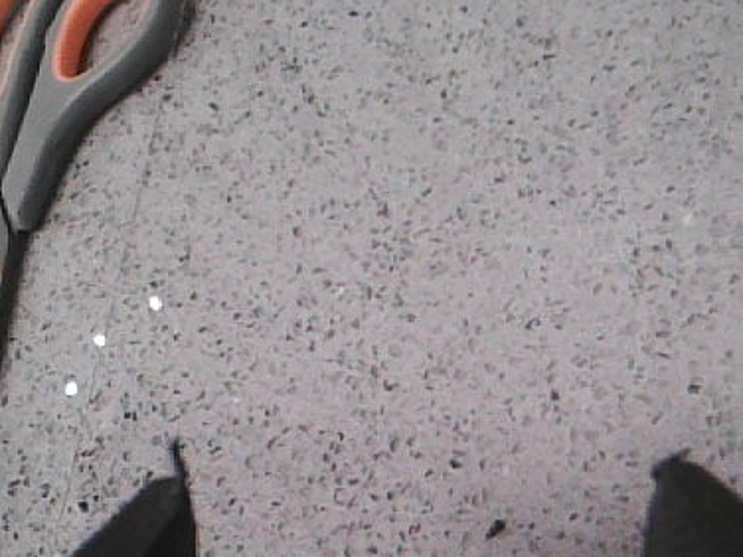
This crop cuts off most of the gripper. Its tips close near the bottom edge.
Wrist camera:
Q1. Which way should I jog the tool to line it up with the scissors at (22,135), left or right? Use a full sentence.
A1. Horizontally, the scissors at (22,135) is offset from the gripper to the left.

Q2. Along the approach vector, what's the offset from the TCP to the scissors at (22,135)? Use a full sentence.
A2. Along where the gripper points, the separation between its tips and the scissors at (22,135) is 19.5 cm.

